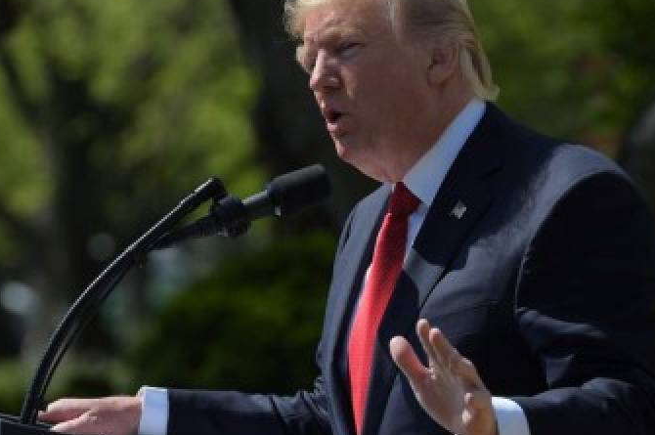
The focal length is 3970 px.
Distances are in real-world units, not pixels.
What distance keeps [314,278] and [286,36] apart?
5.79 meters

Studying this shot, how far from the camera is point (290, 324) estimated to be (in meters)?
19.6

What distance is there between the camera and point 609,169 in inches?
254

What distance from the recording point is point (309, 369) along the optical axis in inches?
748

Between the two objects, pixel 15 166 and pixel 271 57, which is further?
pixel 15 166

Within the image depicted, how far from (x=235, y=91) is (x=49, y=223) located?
33.6ft

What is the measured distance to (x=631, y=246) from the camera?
6.31m

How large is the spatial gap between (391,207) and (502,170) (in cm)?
37

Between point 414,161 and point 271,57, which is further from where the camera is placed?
point 271,57

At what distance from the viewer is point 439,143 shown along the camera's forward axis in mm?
6883

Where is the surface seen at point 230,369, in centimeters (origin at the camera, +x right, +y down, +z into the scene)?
(-47, 73, 1927)

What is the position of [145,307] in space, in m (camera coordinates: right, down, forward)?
(-3.65, 1.80, 79.63)

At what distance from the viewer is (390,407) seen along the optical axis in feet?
21.6

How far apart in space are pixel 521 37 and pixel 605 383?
50808 mm

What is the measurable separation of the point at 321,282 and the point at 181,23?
137ft

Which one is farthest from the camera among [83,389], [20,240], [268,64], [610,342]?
[20,240]

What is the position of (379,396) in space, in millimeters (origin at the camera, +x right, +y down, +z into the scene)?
(88, 299, 6650)

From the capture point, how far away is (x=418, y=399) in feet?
19.4

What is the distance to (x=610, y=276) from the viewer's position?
20.4 feet

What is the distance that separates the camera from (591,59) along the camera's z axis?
31.9 metres

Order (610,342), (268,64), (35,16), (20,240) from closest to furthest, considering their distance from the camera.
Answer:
(610,342)
(268,64)
(35,16)
(20,240)

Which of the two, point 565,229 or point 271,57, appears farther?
point 271,57

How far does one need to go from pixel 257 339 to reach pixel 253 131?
1.04m
